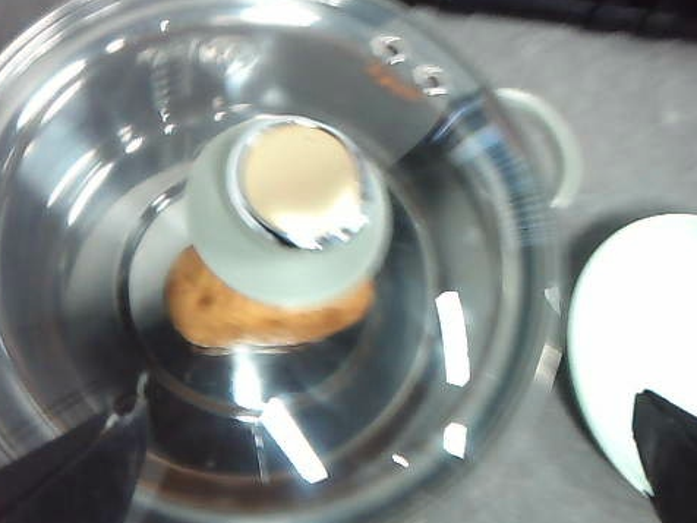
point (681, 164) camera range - 49.4 centimeters
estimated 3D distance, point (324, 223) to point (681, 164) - 39.0 centimeters
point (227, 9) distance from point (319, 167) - 12.1 centimeters
